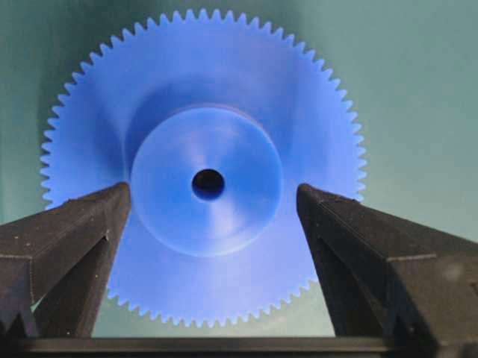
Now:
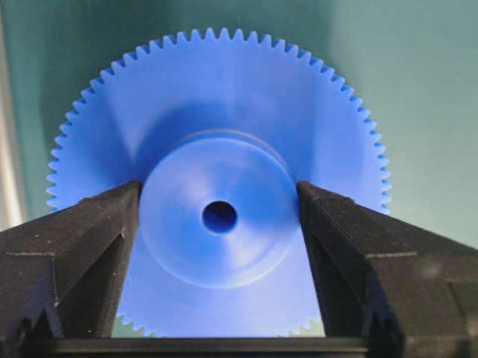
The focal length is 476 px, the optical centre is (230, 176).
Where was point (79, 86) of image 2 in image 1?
[70, 68]
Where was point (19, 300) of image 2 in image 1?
on the gripper
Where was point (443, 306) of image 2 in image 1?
on the gripper
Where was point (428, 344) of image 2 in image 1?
on the gripper
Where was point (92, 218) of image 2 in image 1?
on the gripper
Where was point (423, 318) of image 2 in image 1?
on the gripper
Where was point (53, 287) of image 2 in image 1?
on the gripper
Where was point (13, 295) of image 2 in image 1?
on the gripper
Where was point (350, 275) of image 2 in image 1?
on the gripper
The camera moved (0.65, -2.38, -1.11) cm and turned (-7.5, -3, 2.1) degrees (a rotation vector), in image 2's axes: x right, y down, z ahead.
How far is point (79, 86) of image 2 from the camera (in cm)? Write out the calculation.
Same point in image 1: (70, 68)
Lens distortion: small
Without the rotation = (70, 68) rotated by (7.5, 3, -2.1) degrees = (87, 8)
Disparity in y = 8 - 86 = -78 px
Pixels from centre = 8 - 176 = -168 px
Depth = (focal length * move down - pixels from centre * move ahead) / disparity = (476 * (-2.38) - (-168) * (-1.11)) / (-78) = (-1132.88 - 186.48) / (-78) = -1319.36 / (-78) = 16.9 cm
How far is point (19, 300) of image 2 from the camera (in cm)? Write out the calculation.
Same point in image 1: it moves with the camera, so can't triangulate
Depth ~ 8.7 cm
